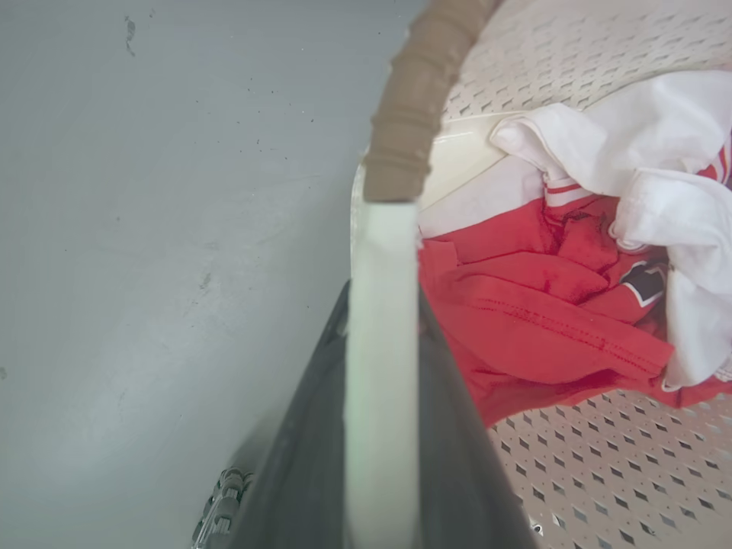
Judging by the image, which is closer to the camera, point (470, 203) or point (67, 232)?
point (470, 203)

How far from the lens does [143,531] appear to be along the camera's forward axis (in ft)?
1.503

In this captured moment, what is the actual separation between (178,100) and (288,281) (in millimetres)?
239

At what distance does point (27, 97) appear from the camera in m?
0.406

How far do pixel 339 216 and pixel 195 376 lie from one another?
0.251 metres

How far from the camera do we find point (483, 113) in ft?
0.677

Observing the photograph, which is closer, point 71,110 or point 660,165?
point 660,165

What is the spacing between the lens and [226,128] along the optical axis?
1.421 feet

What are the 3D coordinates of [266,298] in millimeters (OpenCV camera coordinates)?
(-118, 28, 454)

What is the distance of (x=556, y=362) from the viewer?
19.9 centimetres

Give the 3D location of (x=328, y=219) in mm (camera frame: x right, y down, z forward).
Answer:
(-45, -66, 451)

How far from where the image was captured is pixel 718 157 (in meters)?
0.177

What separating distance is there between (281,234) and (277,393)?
0.634 feet

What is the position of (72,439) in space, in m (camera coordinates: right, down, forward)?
(-0.335, 0.189, 0.439)

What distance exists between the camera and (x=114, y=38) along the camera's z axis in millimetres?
410

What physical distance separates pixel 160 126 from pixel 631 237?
46.4 centimetres

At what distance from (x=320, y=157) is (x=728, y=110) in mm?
368

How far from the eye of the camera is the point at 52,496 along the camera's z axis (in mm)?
444

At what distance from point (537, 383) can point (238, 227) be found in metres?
0.357

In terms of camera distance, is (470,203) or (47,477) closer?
(470,203)

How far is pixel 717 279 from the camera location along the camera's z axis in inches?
7.00
